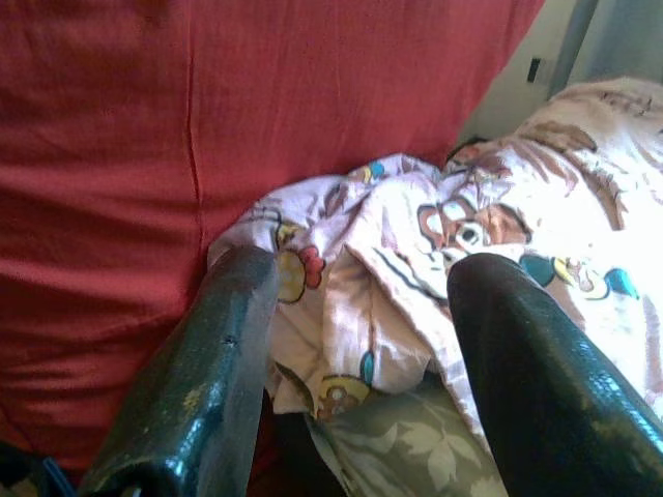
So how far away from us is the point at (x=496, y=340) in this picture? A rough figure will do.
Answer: I'd estimate 0.08 m.
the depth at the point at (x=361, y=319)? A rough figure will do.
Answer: 0.46 m or so.
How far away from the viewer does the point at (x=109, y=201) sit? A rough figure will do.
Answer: The camera is 0.40 m from the point at (x=109, y=201).
